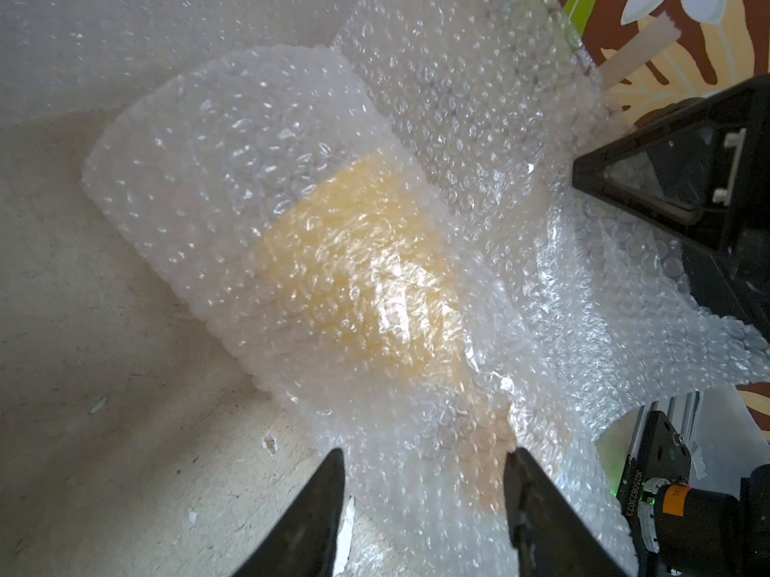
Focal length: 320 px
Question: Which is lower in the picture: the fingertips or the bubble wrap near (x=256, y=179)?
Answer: The fingertips.

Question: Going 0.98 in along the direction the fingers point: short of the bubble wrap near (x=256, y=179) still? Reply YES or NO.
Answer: YES

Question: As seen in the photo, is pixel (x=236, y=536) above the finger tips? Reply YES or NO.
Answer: NO.

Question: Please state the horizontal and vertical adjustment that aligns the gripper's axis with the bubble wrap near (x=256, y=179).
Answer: 0.058 m to the left, 0.069 m up.

